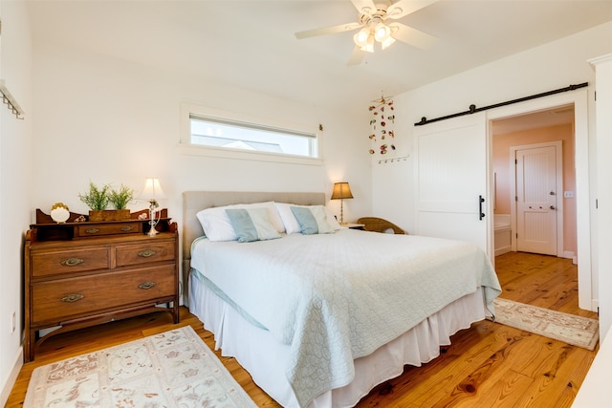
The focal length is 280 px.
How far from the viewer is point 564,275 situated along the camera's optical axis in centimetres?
389

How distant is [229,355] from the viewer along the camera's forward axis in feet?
6.45

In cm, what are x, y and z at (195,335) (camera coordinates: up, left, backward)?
(-107, 90, -229)

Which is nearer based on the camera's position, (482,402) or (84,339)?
(482,402)

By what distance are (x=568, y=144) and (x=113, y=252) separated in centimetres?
712

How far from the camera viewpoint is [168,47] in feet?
8.67

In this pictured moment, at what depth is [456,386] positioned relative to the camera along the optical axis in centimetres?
165

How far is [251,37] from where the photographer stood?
8.66 ft

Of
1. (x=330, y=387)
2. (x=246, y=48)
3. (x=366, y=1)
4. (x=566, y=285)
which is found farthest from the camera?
(x=566, y=285)

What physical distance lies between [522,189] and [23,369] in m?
7.42

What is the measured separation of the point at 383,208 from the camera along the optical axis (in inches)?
182

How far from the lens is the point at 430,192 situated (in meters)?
4.00

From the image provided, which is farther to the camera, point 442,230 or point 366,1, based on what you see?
point 442,230

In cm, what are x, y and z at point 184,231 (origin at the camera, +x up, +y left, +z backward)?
(-29, 126, -292)

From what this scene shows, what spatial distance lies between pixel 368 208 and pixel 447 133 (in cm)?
164

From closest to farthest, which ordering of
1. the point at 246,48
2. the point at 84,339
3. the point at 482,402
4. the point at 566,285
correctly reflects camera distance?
the point at 482,402
the point at 84,339
the point at 246,48
the point at 566,285

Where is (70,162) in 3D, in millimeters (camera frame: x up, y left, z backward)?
(359, 2060, -2465)

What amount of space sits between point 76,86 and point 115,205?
43.6 inches

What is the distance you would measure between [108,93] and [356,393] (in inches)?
124

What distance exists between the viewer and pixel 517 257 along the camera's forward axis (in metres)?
5.12

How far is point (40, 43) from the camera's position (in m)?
2.37

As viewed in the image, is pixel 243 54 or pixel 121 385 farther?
pixel 243 54

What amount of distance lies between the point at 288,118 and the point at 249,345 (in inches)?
115
